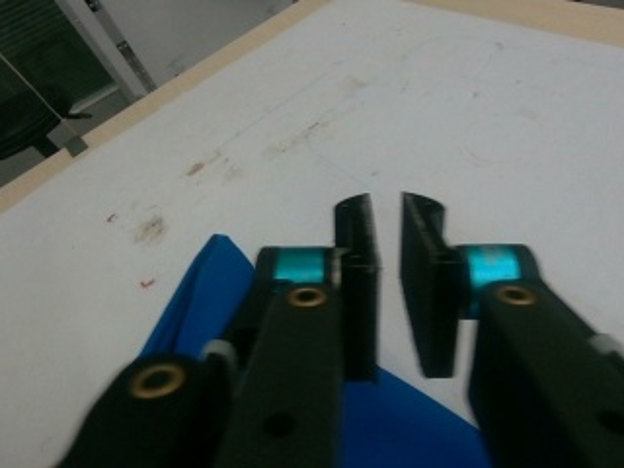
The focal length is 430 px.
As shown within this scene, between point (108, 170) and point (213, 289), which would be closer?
point (213, 289)

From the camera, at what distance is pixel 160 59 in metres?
1.63

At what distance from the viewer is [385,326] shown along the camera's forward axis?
0.702ft

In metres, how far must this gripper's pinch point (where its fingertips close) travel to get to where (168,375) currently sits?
0.07

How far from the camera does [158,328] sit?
262mm

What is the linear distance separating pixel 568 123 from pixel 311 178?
17.4 cm

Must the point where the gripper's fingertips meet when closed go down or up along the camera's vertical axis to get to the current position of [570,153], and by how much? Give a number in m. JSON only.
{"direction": "up", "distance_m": 0.055}

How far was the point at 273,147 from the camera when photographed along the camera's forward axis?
349 mm

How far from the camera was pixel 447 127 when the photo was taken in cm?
29.3

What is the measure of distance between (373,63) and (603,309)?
0.937 ft

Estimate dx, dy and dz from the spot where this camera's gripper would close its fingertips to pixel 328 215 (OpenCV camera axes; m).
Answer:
(-0.006, -0.019, 0.167)

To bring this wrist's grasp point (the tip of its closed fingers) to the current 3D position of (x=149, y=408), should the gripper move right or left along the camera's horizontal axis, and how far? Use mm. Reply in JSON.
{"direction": "left", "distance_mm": 37}

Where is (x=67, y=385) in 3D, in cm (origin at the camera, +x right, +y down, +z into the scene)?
(-14.5, 9.0, 26.2)

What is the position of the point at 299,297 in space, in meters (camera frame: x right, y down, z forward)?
(-0.002, 0.011, 0.072)

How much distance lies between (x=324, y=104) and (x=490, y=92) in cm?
13.6

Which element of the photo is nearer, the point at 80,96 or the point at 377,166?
the point at 377,166

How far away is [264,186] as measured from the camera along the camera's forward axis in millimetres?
320

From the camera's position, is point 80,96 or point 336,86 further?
point 80,96

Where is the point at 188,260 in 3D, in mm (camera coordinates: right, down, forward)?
(-84, 18, 296)

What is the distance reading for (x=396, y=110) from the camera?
1.070ft

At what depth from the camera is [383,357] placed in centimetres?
20.4

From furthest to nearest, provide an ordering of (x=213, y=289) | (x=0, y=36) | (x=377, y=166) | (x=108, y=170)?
(x=0, y=36) > (x=108, y=170) > (x=377, y=166) > (x=213, y=289)

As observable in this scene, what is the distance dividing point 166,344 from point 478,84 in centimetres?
28.2

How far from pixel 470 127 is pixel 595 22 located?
0.15 m

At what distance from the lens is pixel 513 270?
8.0cm

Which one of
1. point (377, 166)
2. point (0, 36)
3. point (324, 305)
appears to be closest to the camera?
point (324, 305)

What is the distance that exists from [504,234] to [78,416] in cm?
25.6
